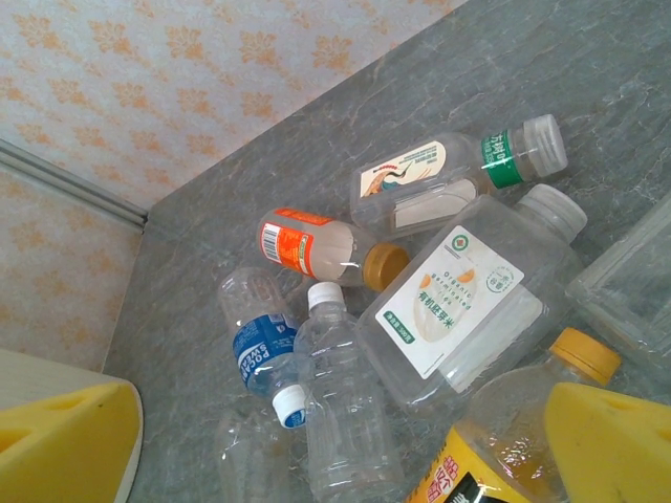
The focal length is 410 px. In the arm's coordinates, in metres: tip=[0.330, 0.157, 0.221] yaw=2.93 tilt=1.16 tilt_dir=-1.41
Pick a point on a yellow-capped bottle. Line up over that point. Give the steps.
Yellow-capped bottle: pixel (535, 409)
Spot straight below the gripper: (577, 462)
Error right in the image ≈ -0.002 m
Error up in the image ≈ 0.021 m
Image right, in the arm's axes = (cos(yaw), sin(yaw)) = (cos(2.93), sin(2.93)) = (-0.978, 0.210)
Image up, in the arm's axes = (-sin(yaw), cos(yaw)) = (-0.210, -0.978)
Move = error right × image right + error up × image up = -0.002 × (-0.978, 0.210) + 0.021 × (-0.210, -0.978) = (-0.002, -0.021) m
New position = tip + move = (0.330, 0.157) + (-0.002, -0.021) = (0.328, 0.136) m
Distance to move = √((-0.002)² + (-0.021)²) = 0.021 m
Lined up before the move (within 0.02 m)? 0.021 ≥ 0.02, so no
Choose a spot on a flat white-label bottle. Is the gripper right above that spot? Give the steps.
Flat white-label bottle: pixel (461, 304)
Spot straight below the gripper: (577, 462)
Error right in the image ≈ -0.029 m
Error up in the image ≈ 0.086 m
Image right, in the arm's axes = (cos(yaw), sin(yaw)) = (cos(2.93), sin(2.93)) = (-0.978, 0.210)
Image up, in the arm's axes = (-sin(yaw), cos(yaw)) = (-0.210, -0.978)
Move = error right × image right + error up × image up = -0.029 × (-0.978, 0.210) + 0.086 × (-0.210, -0.978) = (0.010, -0.090) m
New position = tip + move = (0.330, 0.157) + (0.010, -0.090) = (0.340, 0.067) m
Distance to move = √(0.010² + (-0.090)²) = 0.091 m
Lined up (within 0.02 m)? 0.091 ≥ 0.02, so no
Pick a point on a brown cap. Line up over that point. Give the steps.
Brown cap: pixel (386, 267)
Spot straight below the gripper: (577, 462)
Error right in the image ≈ -0.088 m
Error up in the image ≈ 0.140 m
Image right, in the arm's axes = (cos(yaw), sin(yaw)) = (cos(2.93), sin(2.93)) = (-0.978, 0.210)
Image up, in the arm's axes = (-sin(yaw), cos(yaw)) = (-0.210, -0.978)
Move = error right × image right + error up × image up = -0.088 × (-0.978, 0.210) + 0.140 × (-0.210, -0.978) = (0.057, -0.155) m
New position = tip + move = (0.330, 0.157) + (0.057, -0.155) = (0.387, 0.002) m
Distance to move = √(0.057² + (-0.155)²) = 0.165 m
Lined up before the move (within 0.02 m)? 0.165 ≥ 0.02, so no
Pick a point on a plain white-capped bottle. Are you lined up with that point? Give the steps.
Plain white-capped bottle: pixel (341, 389)
Spot straight below the gripper: (577, 462)
Error right in the image ≈ -0.126 m
Error up in the image ≈ 0.051 m
Image right, in the arm's axes = (cos(yaw), sin(yaw)) = (cos(2.93), sin(2.93)) = (-0.978, 0.210)
Image up, in the arm's axes = (-sin(yaw), cos(yaw)) = (-0.210, -0.978)
Move = error right × image right + error up × image up = -0.126 × (-0.978, 0.210) + 0.051 × (-0.210, -0.978) = (0.113, -0.076) m
New position = tip + move = (0.330, 0.157) + (0.113, -0.076) = (0.443, 0.081) m
Distance to move = √(0.113² + (-0.076)²) = 0.136 m
Lined up (within 0.02 m)? 0.136 ≥ 0.02, so no
